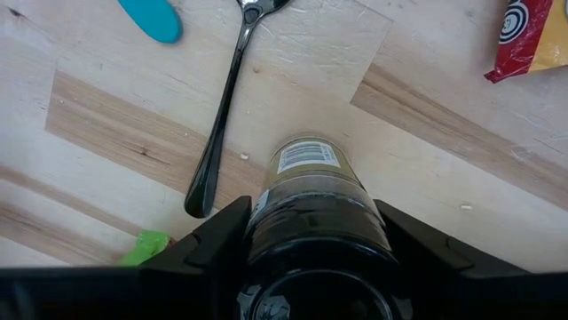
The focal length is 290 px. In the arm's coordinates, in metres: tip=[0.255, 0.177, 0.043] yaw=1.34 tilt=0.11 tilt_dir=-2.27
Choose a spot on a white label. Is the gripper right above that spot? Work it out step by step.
White label: pixel (311, 152)
Where the gripper would land: (312, 210)
Offset right in the picture ≈ -0.001 m
Offset up in the picture ≈ 0.018 m
Picture right, in the arm's axes = (cos(yaw), sin(yaw)) = (cos(1.34), sin(1.34)) = (0.229, 0.973)
Picture up, in the arm's axes = (-sin(yaw), cos(yaw)) = (-0.973, 0.229)
Move = offset right * picture right + offset up * picture up = -0.001 * (0.229, 0.973) + 0.018 * (-0.973, 0.229) = (-0.018, 0.003) m
New position = tip + move = (0.255, 0.177) + (-0.018, 0.003) = (0.237, 0.180) m
Distance to move = sqrt((-0.018)^2 + 0.003^2) = 0.018 m
Lined up (within 0.02 m)? 0.018 < 0.02, so yes
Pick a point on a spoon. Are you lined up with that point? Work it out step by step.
Spoon: pixel (200, 207)
Where the gripper would land: (312, 210)
Offset right in the picture ≈ -0.067 m
Offset up in the picture ≈ -0.029 m
Picture right, in the arm's axes = (cos(yaw), sin(yaw)) = (cos(1.34), sin(1.34)) = (0.229, 0.973)
Picture up, in the arm's axes = (-sin(yaw), cos(yaw)) = (-0.973, 0.229)
Move = offset right * picture right + offset up * picture up = -0.067 * (0.229, 0.973) + (-0.029) * (-0.973, 0.229) = (0.013, -0.072) m
New position = tip + move = (0.255, 0.177) + (0.013, -0.072) = (0.268, 0.105) m
Distance to move = sqrt(0.013^2 + (-0.072)^2) = 0.073 m
Lined up (within 0.02 m)? 0.073 >= 0.02, so no
